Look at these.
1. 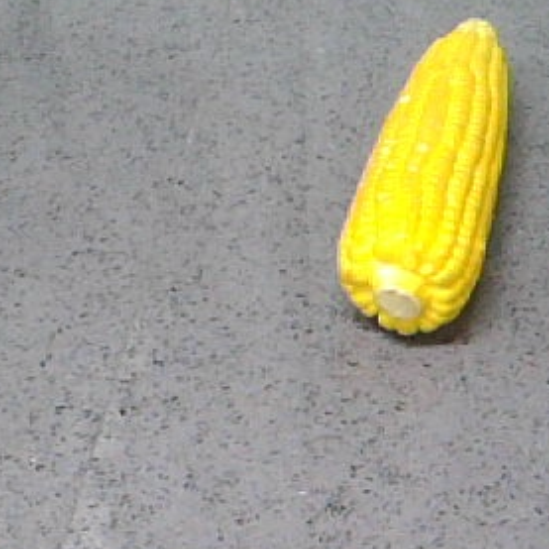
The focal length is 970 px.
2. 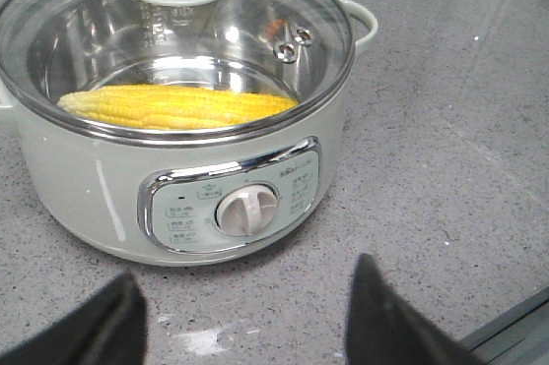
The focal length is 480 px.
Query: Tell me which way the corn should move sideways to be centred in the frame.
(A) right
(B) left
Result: (A) right
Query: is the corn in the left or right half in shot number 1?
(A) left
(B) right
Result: (B) right
